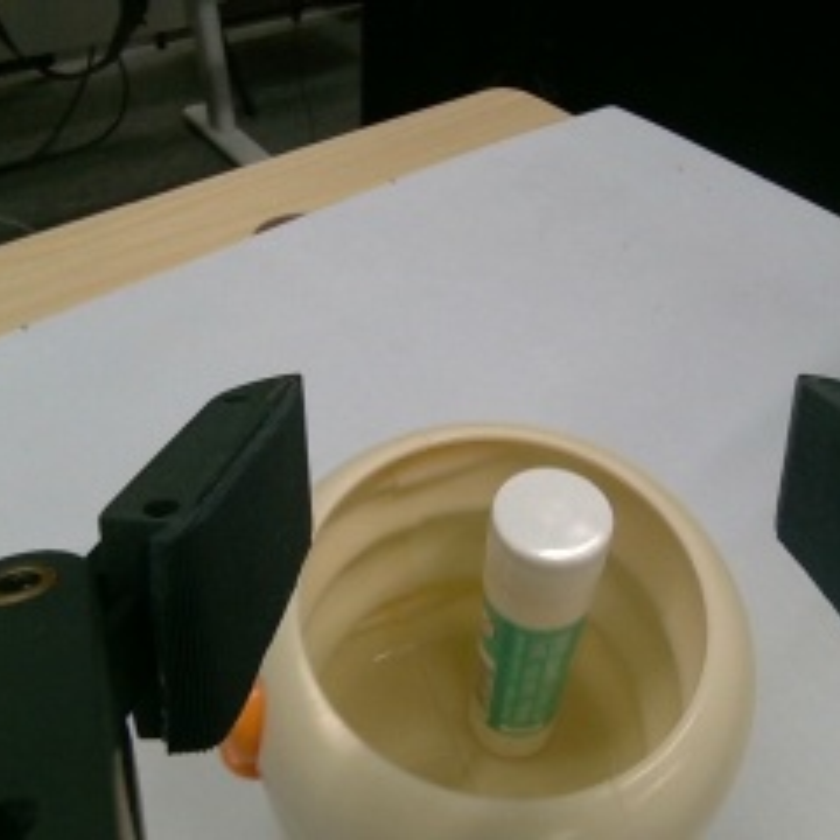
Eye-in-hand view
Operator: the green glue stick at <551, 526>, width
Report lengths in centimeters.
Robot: Best guess: 2.2 cm.
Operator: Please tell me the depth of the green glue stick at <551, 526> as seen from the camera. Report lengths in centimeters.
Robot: Depth: 15.4 cm.
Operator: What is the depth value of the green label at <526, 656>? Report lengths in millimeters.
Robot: Around 171 mm.
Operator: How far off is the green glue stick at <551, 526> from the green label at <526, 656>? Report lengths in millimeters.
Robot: They're about 36 mm apart.
